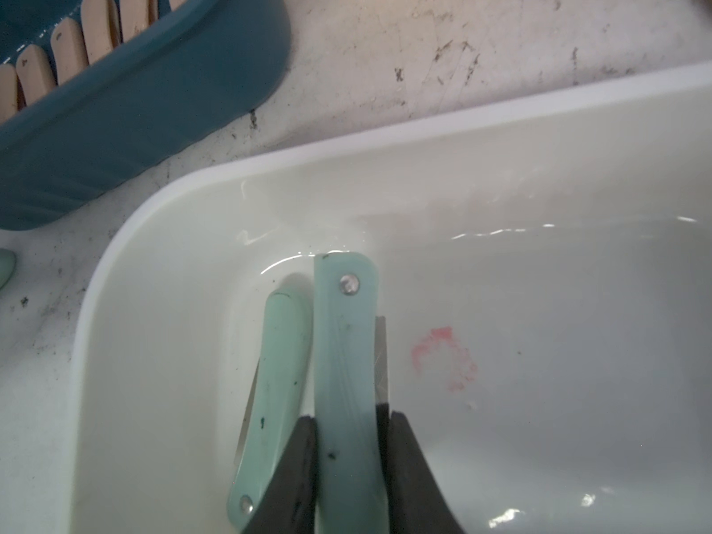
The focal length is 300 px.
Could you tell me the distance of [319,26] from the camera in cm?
17.1

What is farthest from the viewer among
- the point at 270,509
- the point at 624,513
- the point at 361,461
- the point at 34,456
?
the point at 34,456

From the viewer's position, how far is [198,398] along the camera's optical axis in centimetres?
13.8

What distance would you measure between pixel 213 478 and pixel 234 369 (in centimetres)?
4.7

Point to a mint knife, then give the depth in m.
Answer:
(345, 352), 0.097 m

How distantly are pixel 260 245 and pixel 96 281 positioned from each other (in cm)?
6.6

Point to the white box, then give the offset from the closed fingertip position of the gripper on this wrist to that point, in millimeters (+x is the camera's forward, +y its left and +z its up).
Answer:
(342, 147), offset (-12, 2, 80)

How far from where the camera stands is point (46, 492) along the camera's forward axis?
161mm

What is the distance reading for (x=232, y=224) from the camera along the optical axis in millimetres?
120

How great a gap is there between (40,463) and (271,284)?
0.16 metres

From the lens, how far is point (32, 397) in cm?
17.2

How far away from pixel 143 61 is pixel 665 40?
219mm

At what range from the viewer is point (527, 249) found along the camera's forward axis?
0.428 ft

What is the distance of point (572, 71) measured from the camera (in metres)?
0.14

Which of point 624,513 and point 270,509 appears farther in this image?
point 624,513

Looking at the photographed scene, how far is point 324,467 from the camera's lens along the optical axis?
0.08 meters

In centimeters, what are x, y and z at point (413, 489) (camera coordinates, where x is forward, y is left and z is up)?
(6.6, -1.2, -4.5)

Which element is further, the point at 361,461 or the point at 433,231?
the point at 433,231

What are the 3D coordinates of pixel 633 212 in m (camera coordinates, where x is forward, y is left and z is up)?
(0.125, -0.113, 0.021)
